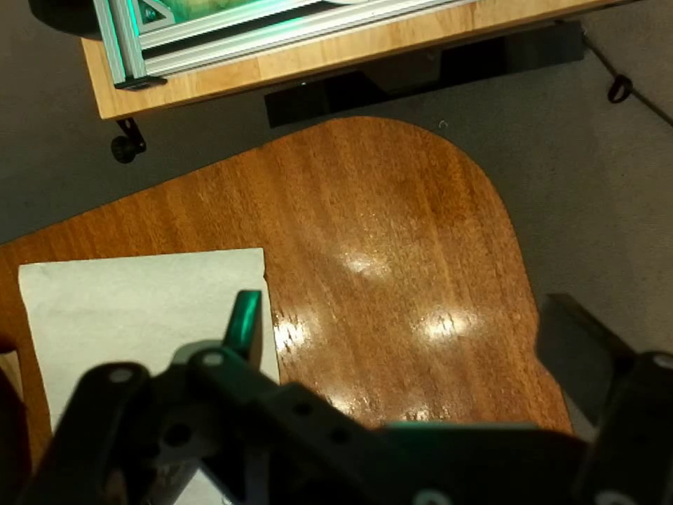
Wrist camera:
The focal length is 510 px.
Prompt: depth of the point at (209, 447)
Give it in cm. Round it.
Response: 11

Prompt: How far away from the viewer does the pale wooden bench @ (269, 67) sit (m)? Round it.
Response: 0.44

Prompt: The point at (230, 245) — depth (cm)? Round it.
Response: 49

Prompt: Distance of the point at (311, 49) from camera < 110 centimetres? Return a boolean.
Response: True

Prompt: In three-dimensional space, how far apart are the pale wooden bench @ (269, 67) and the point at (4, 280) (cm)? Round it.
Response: 37

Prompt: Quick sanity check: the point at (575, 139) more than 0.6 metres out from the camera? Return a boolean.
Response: True

